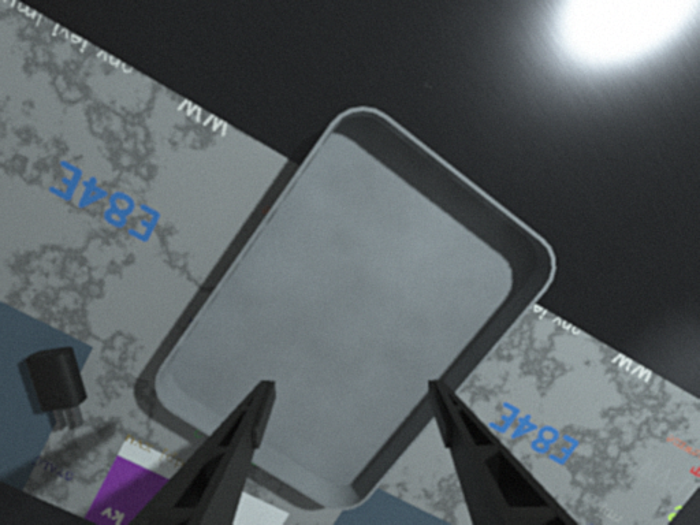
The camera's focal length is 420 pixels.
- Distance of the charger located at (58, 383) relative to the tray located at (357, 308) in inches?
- About 8.3 inches.
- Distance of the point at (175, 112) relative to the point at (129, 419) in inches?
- About 8.8 inches.
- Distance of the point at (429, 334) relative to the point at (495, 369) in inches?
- About 2.3 inches.
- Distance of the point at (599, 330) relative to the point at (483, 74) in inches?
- About 7.8 inches.
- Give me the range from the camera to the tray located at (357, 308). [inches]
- About 11.7 inches.
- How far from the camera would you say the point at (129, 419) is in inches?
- About 12.4 inches.
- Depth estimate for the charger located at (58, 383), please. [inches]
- About 11.4 inches.
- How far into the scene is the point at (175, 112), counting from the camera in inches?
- About 10.7 inches.
